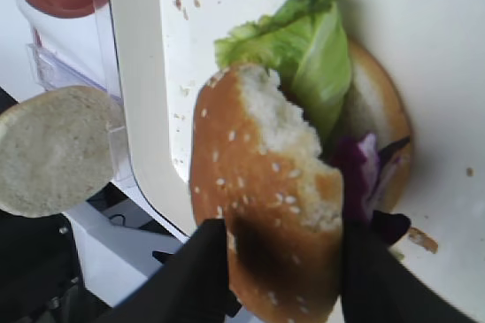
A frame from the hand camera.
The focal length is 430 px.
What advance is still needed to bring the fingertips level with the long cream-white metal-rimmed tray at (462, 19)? The long cream-white metal-rimmed tray at (462, 19) is 3.8 cm ahead.
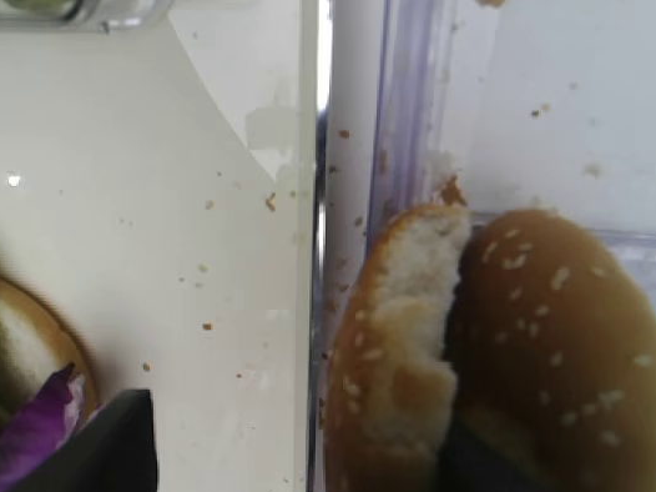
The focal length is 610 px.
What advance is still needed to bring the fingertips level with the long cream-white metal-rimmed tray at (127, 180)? The long cream-white metal-rimmed tray at (127, 180) is 8.3 cm ahead.
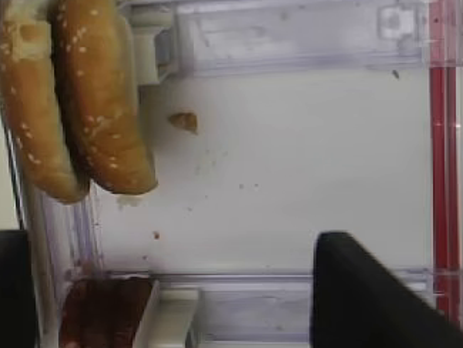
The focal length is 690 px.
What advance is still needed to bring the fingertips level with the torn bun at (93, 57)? The torn bun at (93, 57) is 12.2 cm ahead.
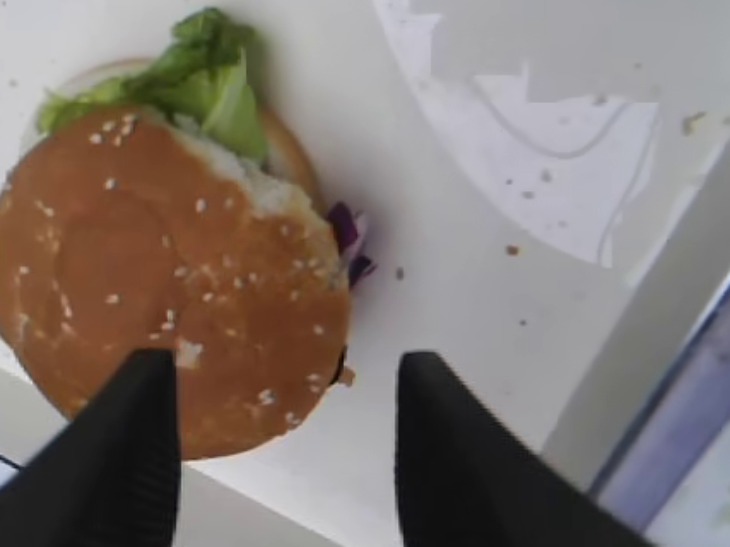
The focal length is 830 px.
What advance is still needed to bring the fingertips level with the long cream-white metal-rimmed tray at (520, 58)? The long cream-white metal-rimmed tray at (520, 58) is 8.8 cm ahead.
